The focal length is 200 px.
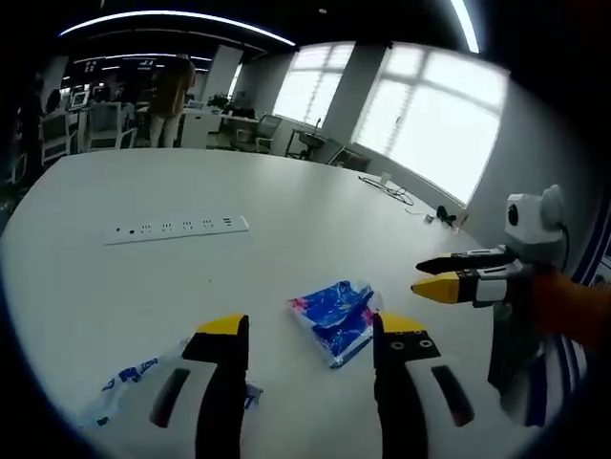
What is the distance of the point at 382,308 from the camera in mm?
320

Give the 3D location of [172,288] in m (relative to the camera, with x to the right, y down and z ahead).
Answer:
(-0.186, 0.081, 0.214)

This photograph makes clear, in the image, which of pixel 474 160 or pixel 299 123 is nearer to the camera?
pixel 474 160

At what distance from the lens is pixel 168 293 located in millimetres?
205

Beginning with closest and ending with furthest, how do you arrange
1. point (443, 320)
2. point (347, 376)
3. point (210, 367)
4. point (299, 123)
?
point (210, 367)
point (347, 376)
point (443, 320)
point (299, 123)

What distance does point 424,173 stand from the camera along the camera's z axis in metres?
1.960

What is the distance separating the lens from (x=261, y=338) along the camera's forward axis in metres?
0.210

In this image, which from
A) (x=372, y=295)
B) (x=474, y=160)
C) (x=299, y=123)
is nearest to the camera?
(x=372, y=295)

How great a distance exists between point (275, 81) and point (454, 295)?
5131mm

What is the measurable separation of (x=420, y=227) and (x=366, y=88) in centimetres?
238.1

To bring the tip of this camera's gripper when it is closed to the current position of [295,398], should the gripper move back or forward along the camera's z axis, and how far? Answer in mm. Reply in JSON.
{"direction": "forward", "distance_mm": 32}

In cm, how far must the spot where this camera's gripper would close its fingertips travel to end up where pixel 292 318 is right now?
14.9

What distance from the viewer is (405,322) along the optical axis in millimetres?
94

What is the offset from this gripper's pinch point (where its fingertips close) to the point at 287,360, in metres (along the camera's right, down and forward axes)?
(-0.024, 0.104, 0.072)

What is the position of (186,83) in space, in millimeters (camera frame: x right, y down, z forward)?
(-1421, -1642, 1520)

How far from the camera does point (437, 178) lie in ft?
6.063

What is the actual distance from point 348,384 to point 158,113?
8.942 ft

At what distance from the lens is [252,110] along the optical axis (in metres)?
3.051

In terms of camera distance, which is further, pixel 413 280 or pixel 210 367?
pixel 413 280

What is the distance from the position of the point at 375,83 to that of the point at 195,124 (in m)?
2.576

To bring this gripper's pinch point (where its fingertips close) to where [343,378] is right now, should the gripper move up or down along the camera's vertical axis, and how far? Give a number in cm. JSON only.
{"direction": "down", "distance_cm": 13.2}

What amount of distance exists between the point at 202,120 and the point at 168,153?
90.87 inches

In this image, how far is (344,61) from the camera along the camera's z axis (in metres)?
2.469

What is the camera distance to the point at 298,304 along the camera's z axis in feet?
0.881

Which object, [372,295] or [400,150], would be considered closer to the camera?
[372,295]

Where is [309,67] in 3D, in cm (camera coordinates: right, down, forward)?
(-2.2, -312.0, 301.4)

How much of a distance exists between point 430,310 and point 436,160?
2.072m
